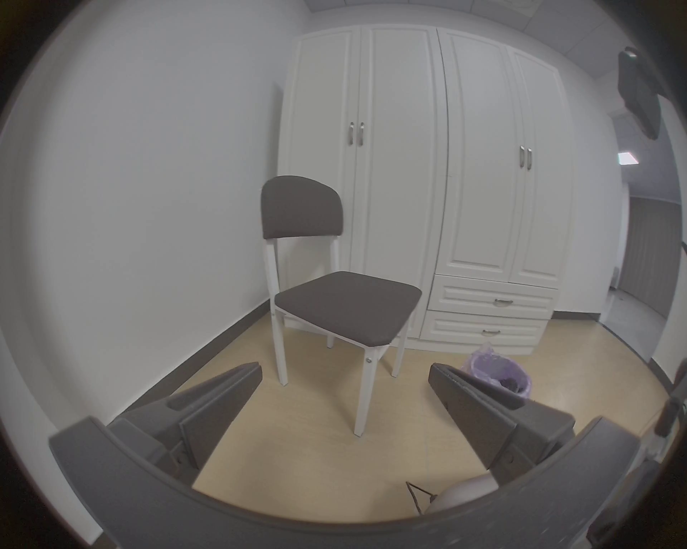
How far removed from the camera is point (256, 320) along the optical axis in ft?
3.71

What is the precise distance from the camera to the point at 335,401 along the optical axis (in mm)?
647

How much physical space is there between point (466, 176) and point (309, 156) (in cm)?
71.2

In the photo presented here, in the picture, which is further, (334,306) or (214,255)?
(214,255)

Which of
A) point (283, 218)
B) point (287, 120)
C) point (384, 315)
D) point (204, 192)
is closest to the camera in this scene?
point (384, 315)

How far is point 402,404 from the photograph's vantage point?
0.63 m

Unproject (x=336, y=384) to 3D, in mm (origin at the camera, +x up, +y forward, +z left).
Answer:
(-468, 727, 27)

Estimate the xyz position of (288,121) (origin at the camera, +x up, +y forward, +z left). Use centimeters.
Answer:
(77.2, 74.0, 27.3)

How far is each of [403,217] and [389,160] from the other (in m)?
0.26

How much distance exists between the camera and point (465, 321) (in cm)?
83.4

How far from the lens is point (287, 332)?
1066 mm

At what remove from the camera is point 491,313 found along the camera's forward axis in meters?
0.78

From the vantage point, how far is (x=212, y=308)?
2.599ft

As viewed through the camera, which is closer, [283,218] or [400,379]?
[283,218]

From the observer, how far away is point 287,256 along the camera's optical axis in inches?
37.51

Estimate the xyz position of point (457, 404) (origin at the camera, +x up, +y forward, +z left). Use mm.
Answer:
(-53, 59, -47)

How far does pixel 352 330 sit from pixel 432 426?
54.5cm

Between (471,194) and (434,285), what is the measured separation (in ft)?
1.46

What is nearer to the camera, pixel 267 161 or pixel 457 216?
pixel 457 216

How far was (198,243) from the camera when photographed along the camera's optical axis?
0.68 metres

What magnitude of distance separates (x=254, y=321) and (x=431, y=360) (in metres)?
1.08

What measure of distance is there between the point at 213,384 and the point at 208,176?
943mm

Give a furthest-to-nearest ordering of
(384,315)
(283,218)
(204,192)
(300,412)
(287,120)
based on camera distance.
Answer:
(287,120) > (204,192) > (300,412) > (283,218) > (384,315)
